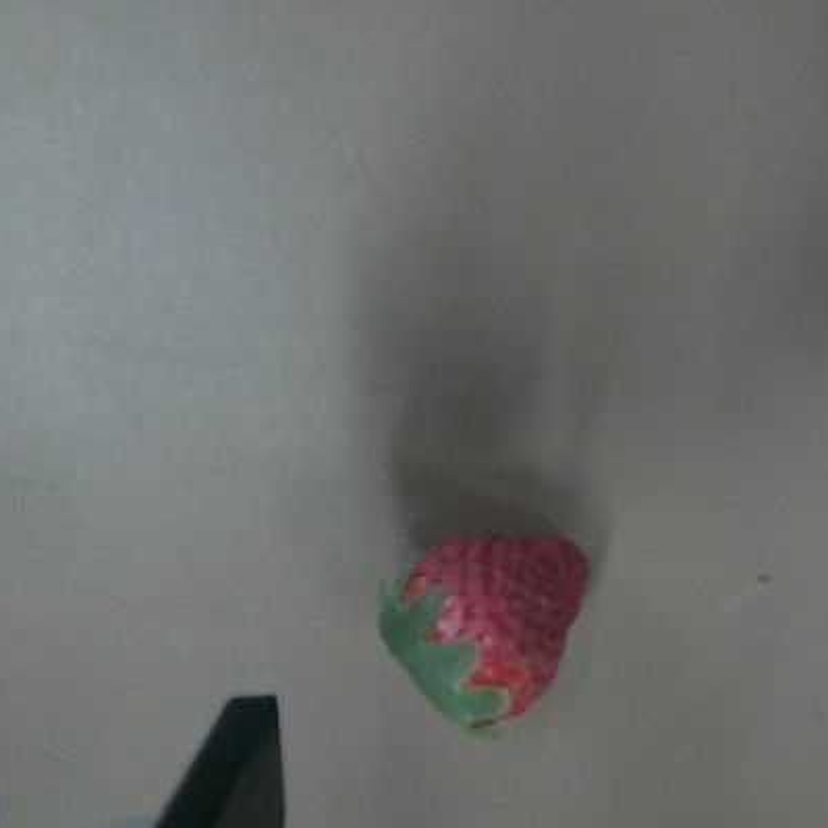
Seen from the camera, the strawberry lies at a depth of 15.3cm.
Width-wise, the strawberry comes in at 3.6cm.
